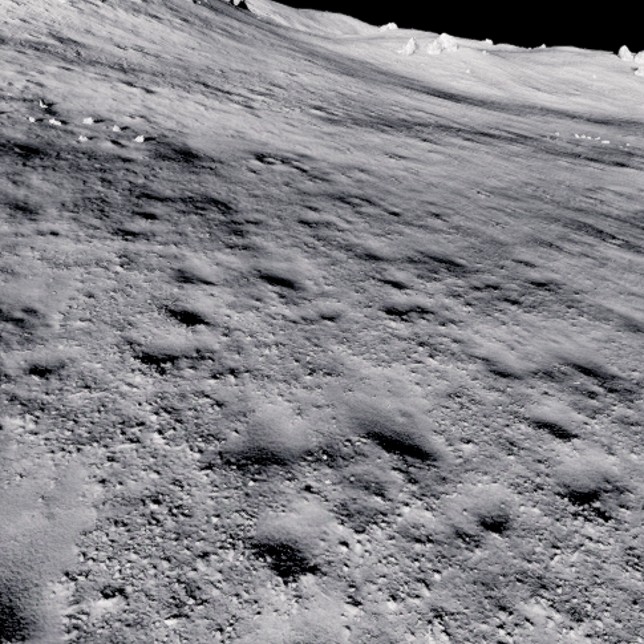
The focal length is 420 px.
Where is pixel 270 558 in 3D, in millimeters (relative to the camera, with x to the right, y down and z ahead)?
(-471, 2237, 4163)

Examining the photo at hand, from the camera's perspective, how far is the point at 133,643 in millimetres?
3576

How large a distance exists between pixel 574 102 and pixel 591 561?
73.8 metres

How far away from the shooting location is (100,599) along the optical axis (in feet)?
12.5

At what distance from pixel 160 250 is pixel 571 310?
8.69 m

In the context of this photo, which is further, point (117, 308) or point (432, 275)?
point (432, 275)

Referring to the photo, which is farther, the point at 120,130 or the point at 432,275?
the point at 120,130

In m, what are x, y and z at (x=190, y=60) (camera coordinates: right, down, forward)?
(-8.75, -17.72, 29.19)

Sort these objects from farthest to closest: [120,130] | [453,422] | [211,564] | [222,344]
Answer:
[120,130]
[222,344]
[453,422]
[211,564]

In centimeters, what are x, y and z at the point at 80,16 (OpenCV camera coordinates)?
(-1721, -2203, 3175)

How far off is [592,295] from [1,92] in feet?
70.3

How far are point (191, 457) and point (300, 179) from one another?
10522 mm

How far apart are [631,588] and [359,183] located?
12.5m

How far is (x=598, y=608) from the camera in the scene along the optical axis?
157 inches

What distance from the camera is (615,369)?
23.5 ft

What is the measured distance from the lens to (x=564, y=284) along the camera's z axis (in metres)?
9.70

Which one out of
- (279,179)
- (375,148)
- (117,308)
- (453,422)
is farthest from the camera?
(375,148)

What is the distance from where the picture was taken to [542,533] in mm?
4572

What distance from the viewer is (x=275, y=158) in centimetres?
1512

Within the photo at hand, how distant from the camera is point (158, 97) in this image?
66.6 ft

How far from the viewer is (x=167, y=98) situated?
802 inches

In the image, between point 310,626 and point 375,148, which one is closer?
point 310,626

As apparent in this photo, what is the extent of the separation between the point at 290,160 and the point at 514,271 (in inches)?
358
